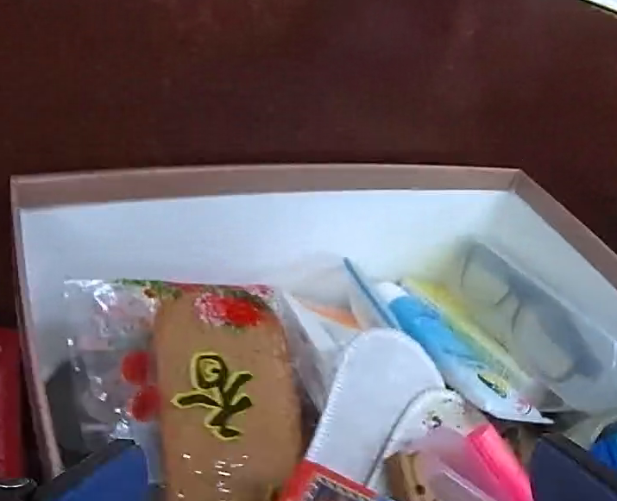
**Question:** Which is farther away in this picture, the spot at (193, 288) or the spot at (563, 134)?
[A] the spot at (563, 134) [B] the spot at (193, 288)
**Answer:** A

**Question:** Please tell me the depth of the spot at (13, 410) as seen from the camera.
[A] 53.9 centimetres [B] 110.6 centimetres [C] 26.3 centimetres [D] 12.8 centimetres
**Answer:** C

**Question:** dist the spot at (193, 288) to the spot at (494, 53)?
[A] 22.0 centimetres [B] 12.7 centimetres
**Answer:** A

